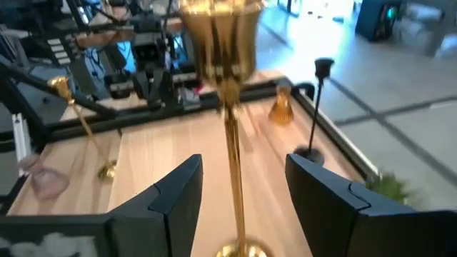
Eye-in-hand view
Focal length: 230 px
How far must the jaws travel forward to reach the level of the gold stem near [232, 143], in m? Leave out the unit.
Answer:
0.012
